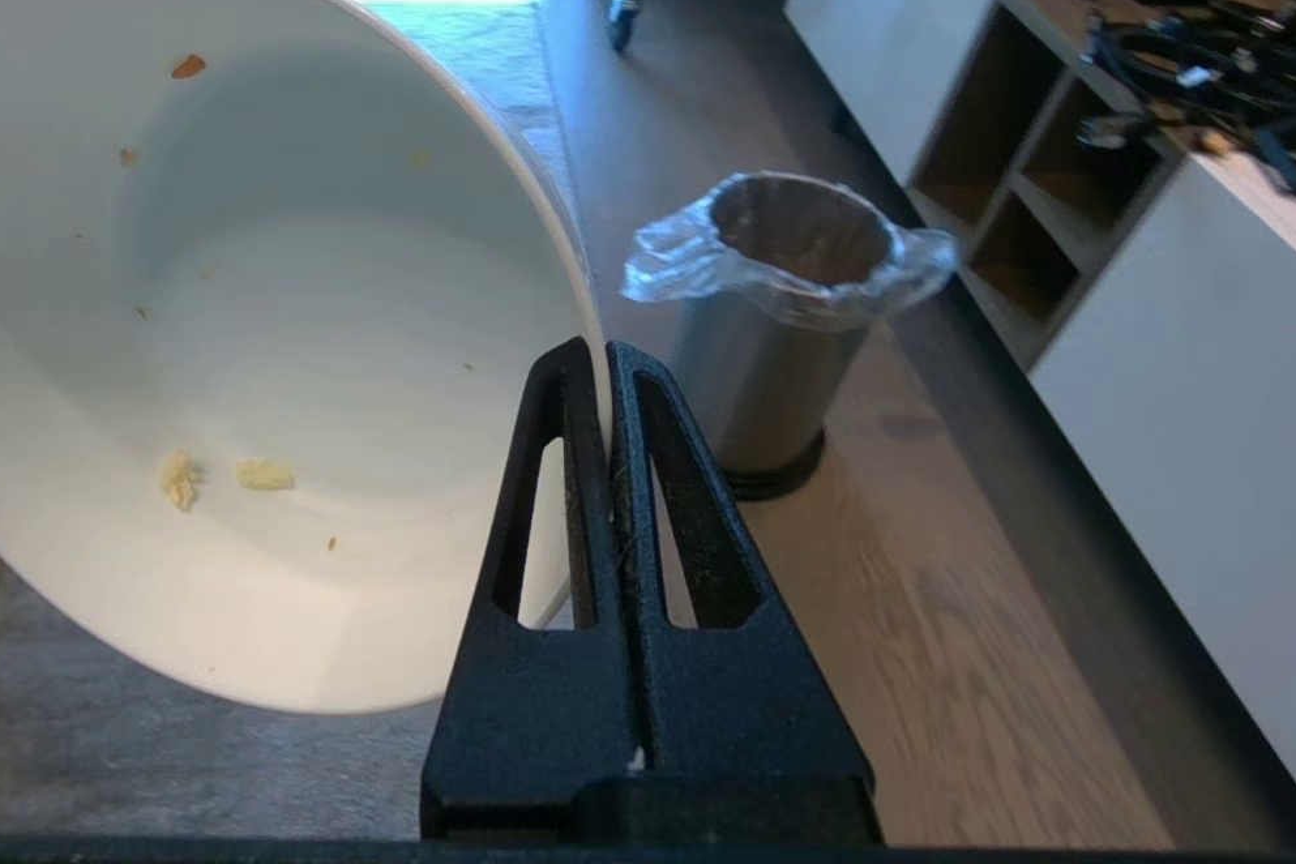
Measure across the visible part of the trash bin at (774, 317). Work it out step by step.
Real span ≈ 24.7 cm
Opposite edges: (644, 227), (846, 367)
Apparent span = √((846 - 644)² + (367 - 227)²) = 246 px
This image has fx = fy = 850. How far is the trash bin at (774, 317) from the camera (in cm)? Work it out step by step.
Distance from the camera = focal length × real span / apparent span = 850 × 24.7 / 246 = 85.3 cm
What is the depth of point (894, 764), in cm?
79.4
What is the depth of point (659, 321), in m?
1.191
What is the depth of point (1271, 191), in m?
0.731
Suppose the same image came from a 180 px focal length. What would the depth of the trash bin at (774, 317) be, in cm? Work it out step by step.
Distance from the camera = focal length × real span / apparent span = 180 × 24.7 / 246 = 18.1 cm
